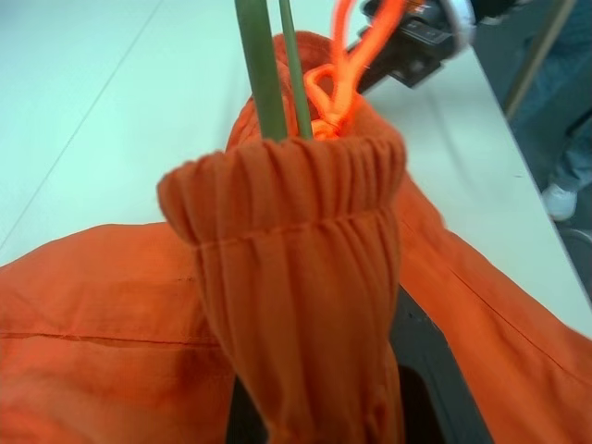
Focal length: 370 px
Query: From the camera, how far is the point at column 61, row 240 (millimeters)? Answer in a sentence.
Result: The depth of the point at column 61, row 240 is 187 millimeters.
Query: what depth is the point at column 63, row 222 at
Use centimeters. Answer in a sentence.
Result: From the lens, the point at column 63, row 222 is about 25 centimeters away.
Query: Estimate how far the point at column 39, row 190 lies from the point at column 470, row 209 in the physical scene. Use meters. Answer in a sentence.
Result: Measured in 3D, the distance from the point at column 470, row 209 to the point at column 39, row 190 is 0.31 meters.
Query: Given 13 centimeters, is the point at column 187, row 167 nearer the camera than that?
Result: yes
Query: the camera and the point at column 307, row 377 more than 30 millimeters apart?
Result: yes
